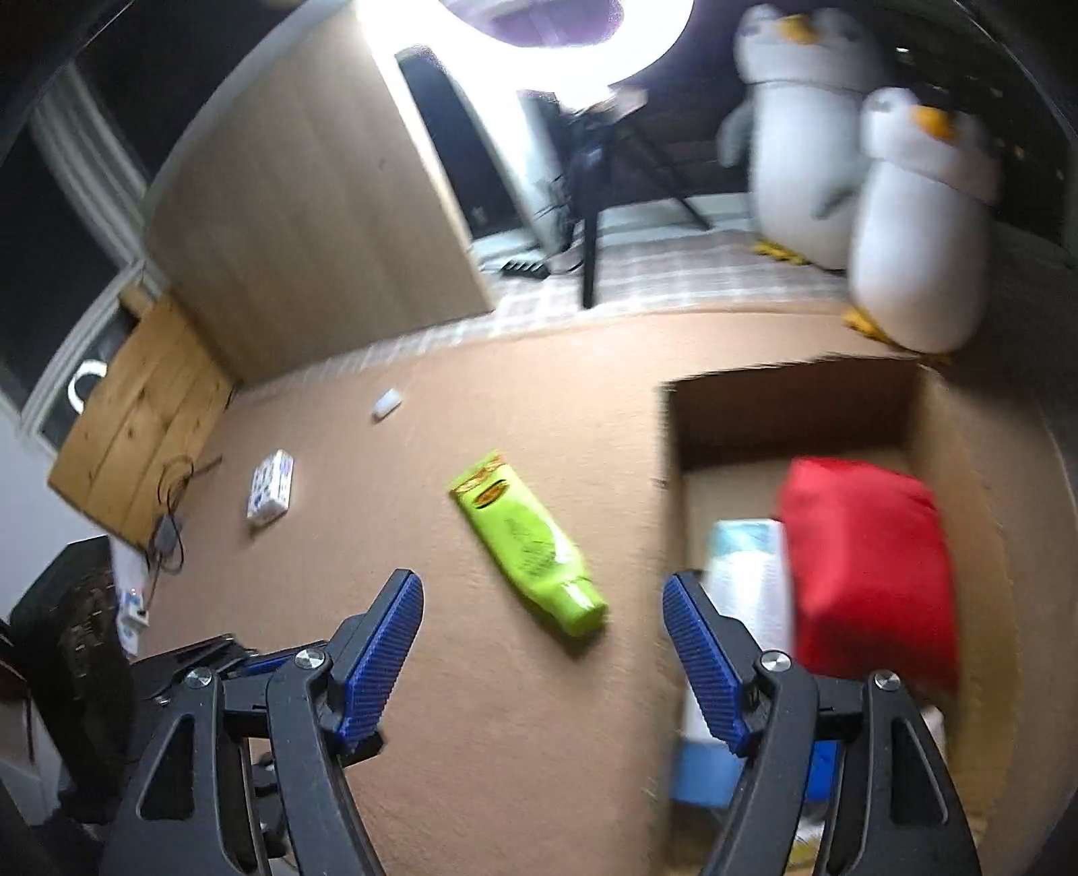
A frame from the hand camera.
The green tube is approximately 1.8 in in width.
Measured point to point, the red pouch seen at (x=870, y=573) and the green tube seen at (x=529, y=546) are 7.3 in apart.
From where the picture was taken, the red pouch is about 5.1 in away.
